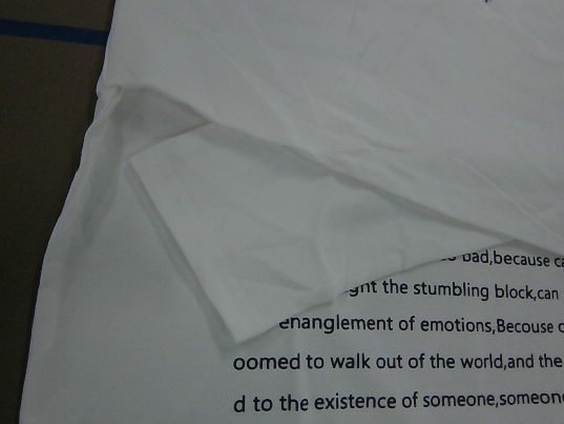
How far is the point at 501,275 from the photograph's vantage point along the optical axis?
33.7cm

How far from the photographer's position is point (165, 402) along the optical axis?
10.54 inches

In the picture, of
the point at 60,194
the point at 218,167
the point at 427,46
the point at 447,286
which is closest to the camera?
the point at 60,194

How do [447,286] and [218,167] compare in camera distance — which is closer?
[218,167]

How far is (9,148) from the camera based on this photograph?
0.895 ft

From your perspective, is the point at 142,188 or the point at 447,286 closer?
the point at 142,188

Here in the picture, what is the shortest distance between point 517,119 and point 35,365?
35.5 centimetres

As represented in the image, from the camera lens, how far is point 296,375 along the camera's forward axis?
11.35 inches

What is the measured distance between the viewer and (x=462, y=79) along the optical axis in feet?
1.177

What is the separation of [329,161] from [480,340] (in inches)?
6.03

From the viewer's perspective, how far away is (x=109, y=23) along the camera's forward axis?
0.298m

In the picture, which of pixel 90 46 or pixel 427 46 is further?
pixel 427 46

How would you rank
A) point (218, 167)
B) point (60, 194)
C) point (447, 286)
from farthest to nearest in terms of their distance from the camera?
point (447, 286) > point (218, 167) > point (60, 194)

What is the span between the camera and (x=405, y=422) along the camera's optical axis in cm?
30.0

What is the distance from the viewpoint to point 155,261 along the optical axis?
11.02 inches

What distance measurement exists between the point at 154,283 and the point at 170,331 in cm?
2.8

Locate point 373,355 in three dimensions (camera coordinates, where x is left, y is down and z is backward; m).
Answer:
(-0.056, 0.088, -0.303)

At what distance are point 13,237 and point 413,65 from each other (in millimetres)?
282

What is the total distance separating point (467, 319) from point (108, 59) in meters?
0.281

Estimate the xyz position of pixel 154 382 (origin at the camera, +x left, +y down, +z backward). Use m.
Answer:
(0.069, 0.093, -0.268)

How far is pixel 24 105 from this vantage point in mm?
278

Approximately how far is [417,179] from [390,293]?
3.13 inches

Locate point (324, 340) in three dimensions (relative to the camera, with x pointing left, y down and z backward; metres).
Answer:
(-0.025, 0.077, -0.296)
